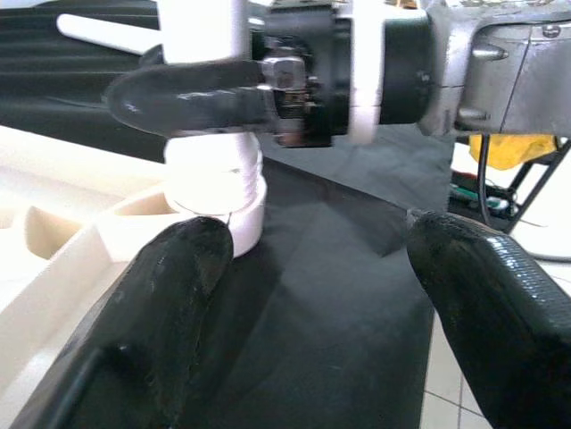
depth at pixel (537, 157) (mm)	832
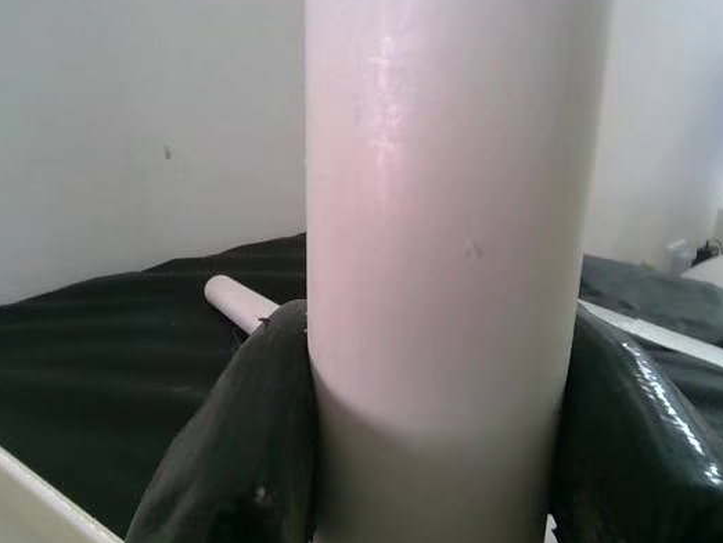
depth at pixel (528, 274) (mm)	62
